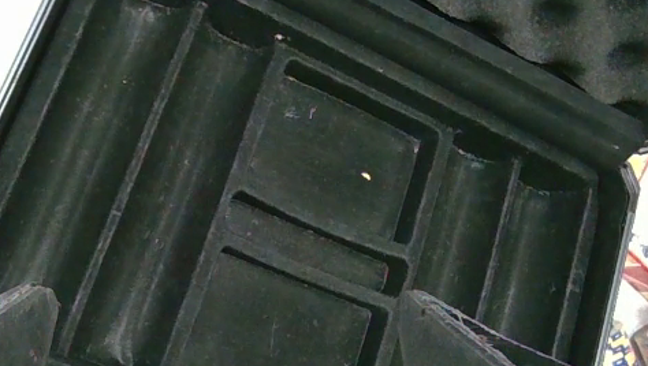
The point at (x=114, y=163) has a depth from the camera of 26.8 cm.
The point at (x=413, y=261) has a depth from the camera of 31.7 cm.
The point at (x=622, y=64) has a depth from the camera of 33.6 cm.
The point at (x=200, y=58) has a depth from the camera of 29.6 cm.
